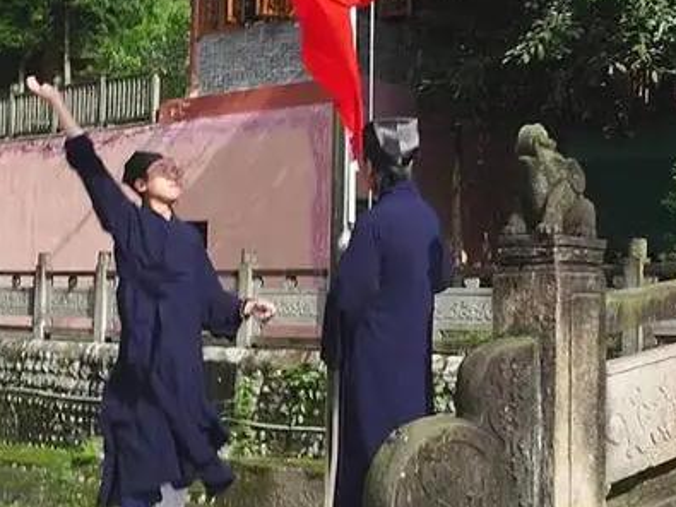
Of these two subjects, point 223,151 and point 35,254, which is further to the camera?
point 35,254

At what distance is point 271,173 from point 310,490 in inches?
425

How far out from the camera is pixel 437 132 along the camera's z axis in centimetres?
1755

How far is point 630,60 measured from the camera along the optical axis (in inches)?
509

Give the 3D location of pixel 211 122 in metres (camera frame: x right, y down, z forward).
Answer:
(-1.85, -1.91, 18.16)

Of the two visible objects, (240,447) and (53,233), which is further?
(53,233)

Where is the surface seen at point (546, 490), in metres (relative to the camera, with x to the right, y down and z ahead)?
(0.71, 0.81, 4.25)

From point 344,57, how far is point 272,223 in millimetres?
11979

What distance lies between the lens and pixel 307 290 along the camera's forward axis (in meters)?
13.9

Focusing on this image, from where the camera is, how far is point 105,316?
16.1 m

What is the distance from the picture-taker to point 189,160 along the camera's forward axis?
18459mm

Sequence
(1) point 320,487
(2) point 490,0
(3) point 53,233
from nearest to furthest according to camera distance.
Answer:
(1) point 320,487 → (2) point 490,0 → (3) point 53,233

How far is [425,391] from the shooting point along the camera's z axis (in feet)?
14.6

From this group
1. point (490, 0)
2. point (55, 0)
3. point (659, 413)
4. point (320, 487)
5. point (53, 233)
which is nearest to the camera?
point (659, 413)

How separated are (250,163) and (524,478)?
44.2 feet

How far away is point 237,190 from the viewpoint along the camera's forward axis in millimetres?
17631

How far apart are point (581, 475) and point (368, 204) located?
1239 mm

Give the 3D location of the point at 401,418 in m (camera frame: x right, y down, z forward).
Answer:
(0.22, 0.58, 4.39)

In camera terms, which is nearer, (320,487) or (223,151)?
(320,487)

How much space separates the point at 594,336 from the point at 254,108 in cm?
1346

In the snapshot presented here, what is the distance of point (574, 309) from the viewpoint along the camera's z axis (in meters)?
4.38

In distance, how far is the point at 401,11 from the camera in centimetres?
1721

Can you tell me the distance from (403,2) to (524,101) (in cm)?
255
